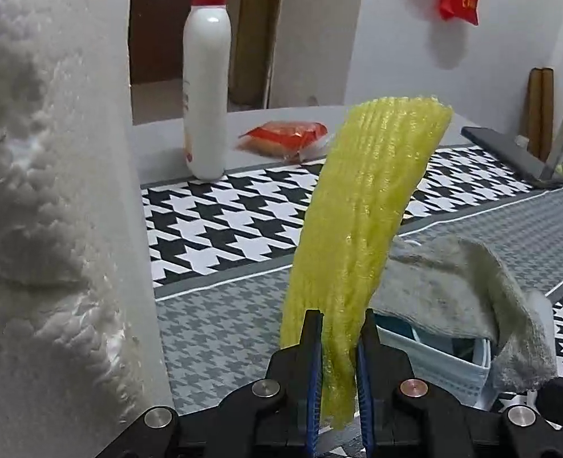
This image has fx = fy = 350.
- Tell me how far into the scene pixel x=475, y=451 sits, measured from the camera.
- 5.7 centimeters
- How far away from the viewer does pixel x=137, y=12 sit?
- 281.6 centimeters
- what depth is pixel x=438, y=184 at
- 32.7 centimeters
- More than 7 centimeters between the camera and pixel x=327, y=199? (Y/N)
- Y
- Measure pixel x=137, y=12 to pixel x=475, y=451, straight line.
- 384.2 centimeters
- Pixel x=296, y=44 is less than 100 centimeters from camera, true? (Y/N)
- N
